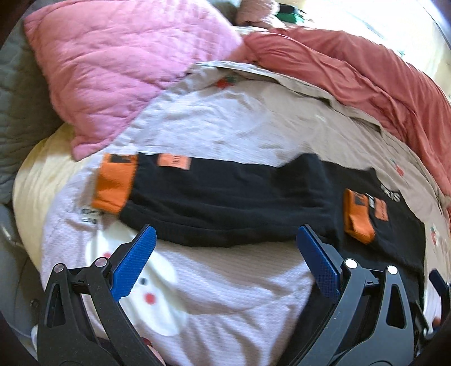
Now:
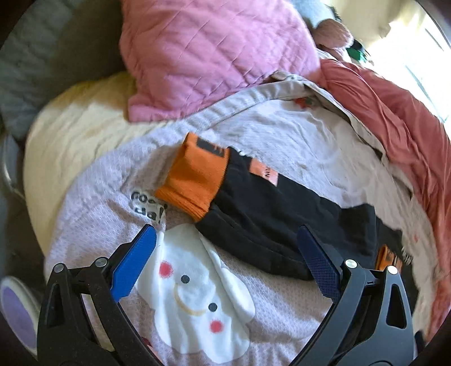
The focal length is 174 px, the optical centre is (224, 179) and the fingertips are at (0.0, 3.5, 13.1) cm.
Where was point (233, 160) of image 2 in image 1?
[140, 161]
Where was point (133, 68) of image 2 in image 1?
[67, 118]
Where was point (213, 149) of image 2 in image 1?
[122, 159]
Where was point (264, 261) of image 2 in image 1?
[180, 236]
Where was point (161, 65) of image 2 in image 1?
[82, 109]
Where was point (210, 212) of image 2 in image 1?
[125, 207]
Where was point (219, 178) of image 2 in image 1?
[129, 180]
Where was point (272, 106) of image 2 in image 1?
[187, 100]
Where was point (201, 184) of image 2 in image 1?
[116, 188]
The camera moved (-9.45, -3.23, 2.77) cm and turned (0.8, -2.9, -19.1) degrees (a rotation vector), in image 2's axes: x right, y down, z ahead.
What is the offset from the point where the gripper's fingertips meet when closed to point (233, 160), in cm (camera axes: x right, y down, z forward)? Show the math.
Same point in image 1: (140, 161)
Lens distortion: too large to triangulate
Estimated depth ≈ 18.5 cm
Right of the camera = (x - centre x) * depth / focal length = (233 - 224) * 18.5 / 174 = 1.0 cm
Down from the camera = (y - centre y) * depth / focal length = (160 - 179) * 18.5 / 174 = -2.0 cm
Offset = (right, down, depth) - fingertips = (1.0, -2.0, 18.5) - (0.0, 3.5, 13.1) = (1.0, -5.5, 5.4) cm
Between the fingers? no
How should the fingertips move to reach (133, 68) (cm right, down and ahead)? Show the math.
Same point in image 1: (67, 118)
Lens distortion: too large to triangulate
Estimated depth ≈ 20.0 cm
Right of the camera ≈ -14.1 cm
Down from the camera ≈ -17.2 cm
Offset = (right, down, depth) - fingertips = (-14.1, -17.2, 20.0) - (0.0, 3.5, 13.1) = (-14.1, -20.7, 6.9) cm
Between the fingers? no
